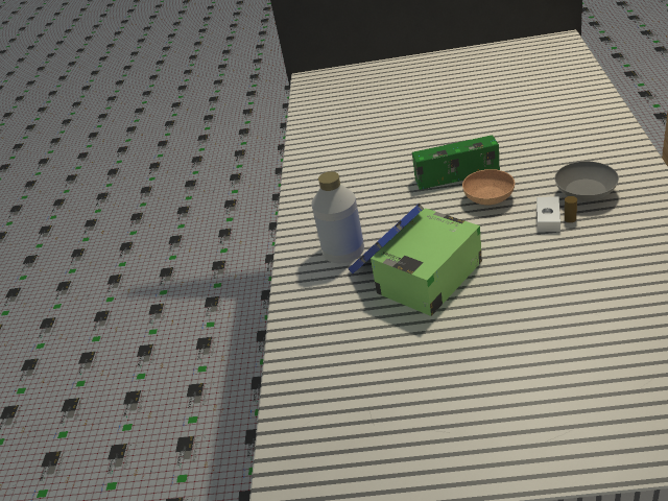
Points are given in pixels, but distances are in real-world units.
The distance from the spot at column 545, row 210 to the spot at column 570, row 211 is 3.8 cm.
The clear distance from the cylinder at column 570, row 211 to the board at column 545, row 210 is 0.6 cm.
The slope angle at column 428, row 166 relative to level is 90°.
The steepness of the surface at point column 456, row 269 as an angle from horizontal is 90°.
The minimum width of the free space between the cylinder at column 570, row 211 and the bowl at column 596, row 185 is 1.4 cm.
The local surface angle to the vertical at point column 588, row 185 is 90°.
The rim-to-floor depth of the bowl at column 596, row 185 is 2.2 cm.
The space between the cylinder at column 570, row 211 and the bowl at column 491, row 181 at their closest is 8.5 cm.
